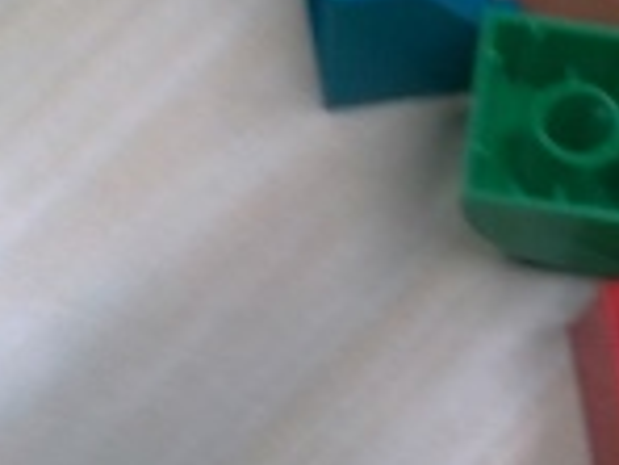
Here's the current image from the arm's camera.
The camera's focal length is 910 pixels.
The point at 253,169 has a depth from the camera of 15.9 centimetres.
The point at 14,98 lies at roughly 16.5 centimetres from the camera.
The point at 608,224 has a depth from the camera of 12.9 centimetres.
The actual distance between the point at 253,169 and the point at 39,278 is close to 4.0 centimetres.
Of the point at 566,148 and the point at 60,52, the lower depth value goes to the point at 566,148.
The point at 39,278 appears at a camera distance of 15.1 centimetres.
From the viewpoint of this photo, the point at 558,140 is 14.3 centimetres away.
